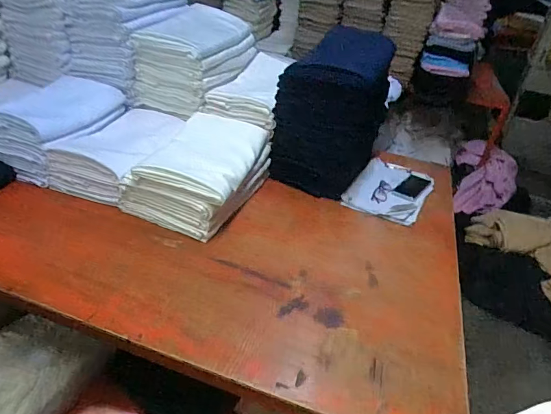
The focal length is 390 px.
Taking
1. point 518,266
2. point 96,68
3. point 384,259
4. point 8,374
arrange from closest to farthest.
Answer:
point 384,259 → point 8,374 → point 96,68 → point 518,266

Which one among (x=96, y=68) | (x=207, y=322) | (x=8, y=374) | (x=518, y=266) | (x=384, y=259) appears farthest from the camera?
(x=518, y=266)

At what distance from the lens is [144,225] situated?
1043 millimetres

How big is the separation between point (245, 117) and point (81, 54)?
2.167ft

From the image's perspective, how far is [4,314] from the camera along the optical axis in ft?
4.237

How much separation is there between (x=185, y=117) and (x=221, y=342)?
0.803 meters

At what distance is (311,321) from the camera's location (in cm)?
82.1

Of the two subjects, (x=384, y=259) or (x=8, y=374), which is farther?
(x=8, y=374)

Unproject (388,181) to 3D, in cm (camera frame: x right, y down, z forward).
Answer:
(38.5, -8.5, 133.7)

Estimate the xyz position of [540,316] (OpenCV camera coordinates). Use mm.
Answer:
(1354, 559, 2015)

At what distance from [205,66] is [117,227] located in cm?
59.0

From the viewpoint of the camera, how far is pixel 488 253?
2.277 meters

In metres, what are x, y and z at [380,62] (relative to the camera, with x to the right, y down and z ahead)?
(0.361, -0.498, 1.361)

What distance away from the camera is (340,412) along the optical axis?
2.118 feet

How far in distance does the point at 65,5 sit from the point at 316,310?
1337mm

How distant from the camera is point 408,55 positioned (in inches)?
95.52

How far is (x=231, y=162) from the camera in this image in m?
1.103

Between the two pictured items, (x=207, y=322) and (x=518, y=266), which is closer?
(x=207, y=322)

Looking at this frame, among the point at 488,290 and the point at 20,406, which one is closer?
the point at 20,406

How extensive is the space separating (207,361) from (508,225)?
2.218 metres

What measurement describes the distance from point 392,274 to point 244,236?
388mm

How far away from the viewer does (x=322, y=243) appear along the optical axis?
1051 millimetres

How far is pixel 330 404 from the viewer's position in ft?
2.151
